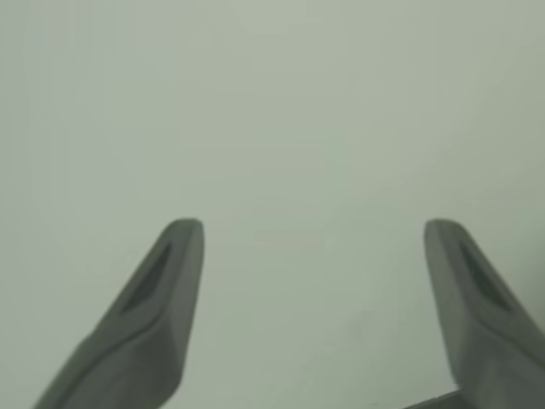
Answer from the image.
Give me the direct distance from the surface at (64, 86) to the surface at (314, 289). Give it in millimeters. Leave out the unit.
296
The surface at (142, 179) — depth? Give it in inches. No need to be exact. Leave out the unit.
18
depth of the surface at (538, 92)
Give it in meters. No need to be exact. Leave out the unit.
0.52
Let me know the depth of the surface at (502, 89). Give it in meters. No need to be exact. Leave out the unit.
0.51
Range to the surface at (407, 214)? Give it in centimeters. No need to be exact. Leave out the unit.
55
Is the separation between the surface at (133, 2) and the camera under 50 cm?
Yes
